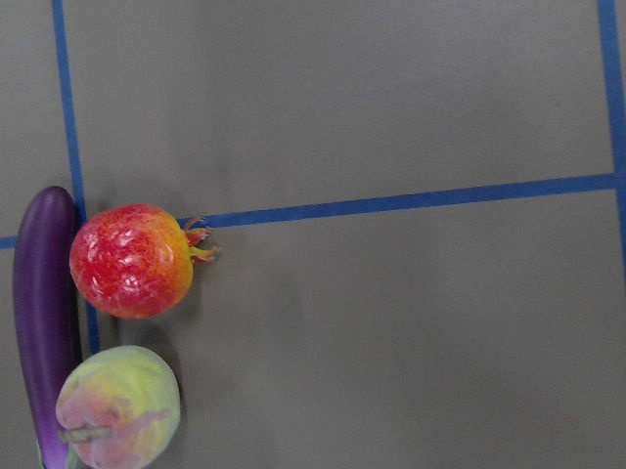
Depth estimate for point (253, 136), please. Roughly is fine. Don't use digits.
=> thirty-four centimetres
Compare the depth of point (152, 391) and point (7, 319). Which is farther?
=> point (7, 319)
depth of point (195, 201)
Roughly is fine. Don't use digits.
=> thirty-five centimetres
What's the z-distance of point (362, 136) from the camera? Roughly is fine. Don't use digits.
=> thirty-two centimetres
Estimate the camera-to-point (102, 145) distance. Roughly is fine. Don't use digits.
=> thirty-six centimetres
